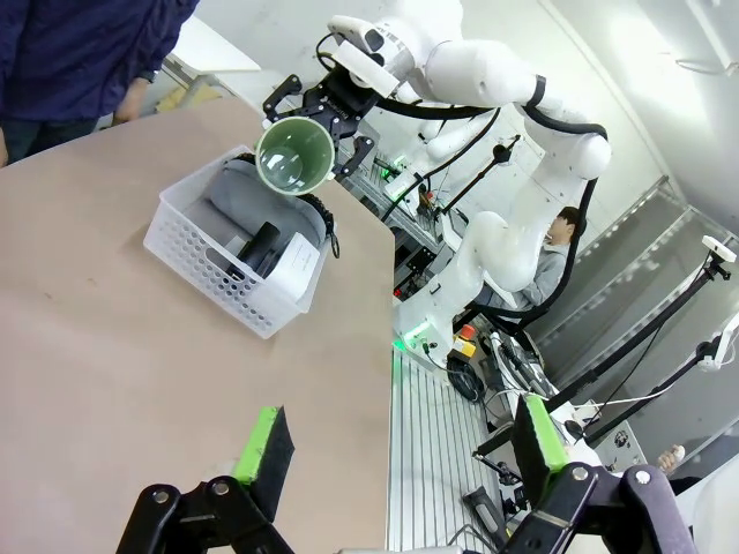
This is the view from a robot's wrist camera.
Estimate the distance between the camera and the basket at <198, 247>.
43.8 cm.
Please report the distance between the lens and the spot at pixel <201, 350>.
41.5 cm.
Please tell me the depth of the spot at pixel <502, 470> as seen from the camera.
80.5 cm.
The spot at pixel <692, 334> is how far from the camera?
270.8 cm.
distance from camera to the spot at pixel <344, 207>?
101.9 cm.
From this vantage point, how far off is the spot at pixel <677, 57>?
189.9 cm.
